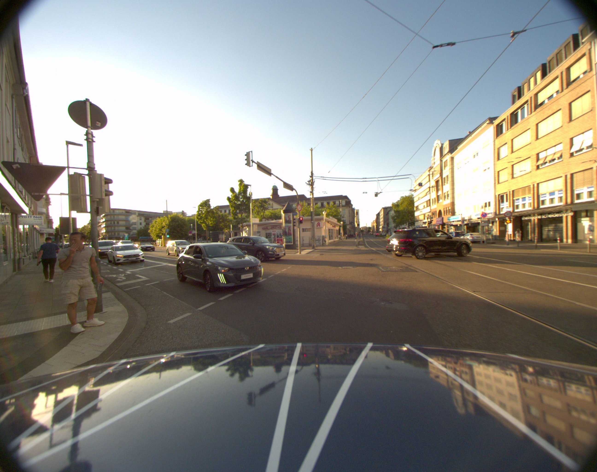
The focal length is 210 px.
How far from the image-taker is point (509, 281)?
662 cm

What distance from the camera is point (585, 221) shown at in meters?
19.0

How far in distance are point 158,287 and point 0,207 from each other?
304 inches

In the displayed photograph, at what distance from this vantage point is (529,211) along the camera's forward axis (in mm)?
22607

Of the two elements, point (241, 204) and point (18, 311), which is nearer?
point (18, 311)

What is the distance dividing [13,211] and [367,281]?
55.1ft

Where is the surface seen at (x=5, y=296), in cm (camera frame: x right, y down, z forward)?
(-957, 188, 682)

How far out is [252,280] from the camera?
6335 mm

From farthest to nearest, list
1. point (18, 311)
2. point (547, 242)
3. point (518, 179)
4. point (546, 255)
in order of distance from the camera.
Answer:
point (518, 179) > point (547, 242) > point (546, 255) > point (18, 311)

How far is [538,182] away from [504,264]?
2092 centimetres

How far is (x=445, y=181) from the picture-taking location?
150 ft

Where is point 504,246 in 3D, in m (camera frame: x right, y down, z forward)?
(20.14, 0.81, 20.65)

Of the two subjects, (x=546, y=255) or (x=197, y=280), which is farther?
(x=546, y=255)

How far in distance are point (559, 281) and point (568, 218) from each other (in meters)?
20.7

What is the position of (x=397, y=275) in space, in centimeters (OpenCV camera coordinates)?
(377, 143, 803)

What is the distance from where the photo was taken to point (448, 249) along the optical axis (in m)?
11.6

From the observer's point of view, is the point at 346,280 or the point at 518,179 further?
the point at 518,179

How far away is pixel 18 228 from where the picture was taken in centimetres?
1207

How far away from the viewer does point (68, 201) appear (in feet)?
14.8

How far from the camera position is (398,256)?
36.3ft

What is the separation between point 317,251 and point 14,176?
18.1 meters

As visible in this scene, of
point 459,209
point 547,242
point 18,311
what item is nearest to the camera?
point 18,311

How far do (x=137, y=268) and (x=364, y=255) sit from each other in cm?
1560
